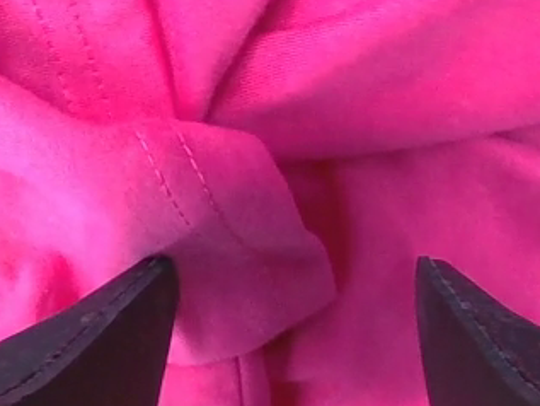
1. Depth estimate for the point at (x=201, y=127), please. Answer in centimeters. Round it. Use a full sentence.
The photo places the point at (x=201, y=127) at a depth of 13 centimeters.
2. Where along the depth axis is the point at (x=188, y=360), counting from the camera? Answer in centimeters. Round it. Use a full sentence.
The camera is separated from the point at (x=188, y=360) by 16 centimeters.
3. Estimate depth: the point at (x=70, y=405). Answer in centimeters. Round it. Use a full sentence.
The point at (x=70, y=405) lies at roughly 9 centimeters from the camera.
